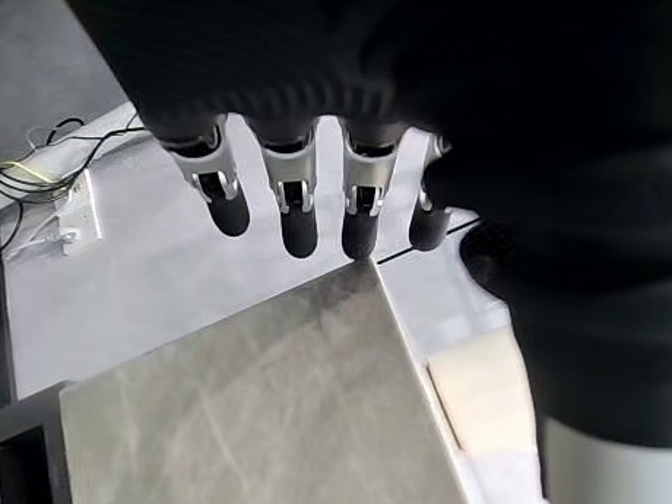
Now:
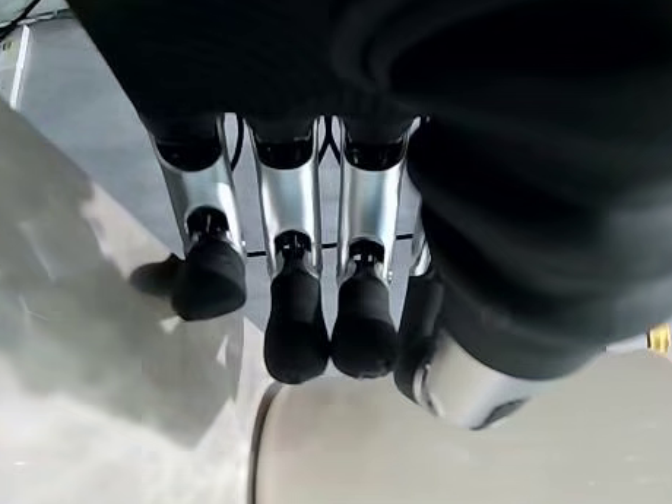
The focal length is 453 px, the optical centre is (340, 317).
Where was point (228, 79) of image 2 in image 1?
on the gripper
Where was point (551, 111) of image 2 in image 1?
on the gripper
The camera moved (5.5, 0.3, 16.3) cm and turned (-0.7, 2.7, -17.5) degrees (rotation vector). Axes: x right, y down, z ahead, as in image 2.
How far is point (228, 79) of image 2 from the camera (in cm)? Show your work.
Same point in image 1: it moves with the camera, so can't triangulate
Depth ≈ 6.9 cm
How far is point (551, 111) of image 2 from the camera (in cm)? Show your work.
Same point in image 1: it moves with the camera, so can't triangulate
Depth ≈ 4.6 cm
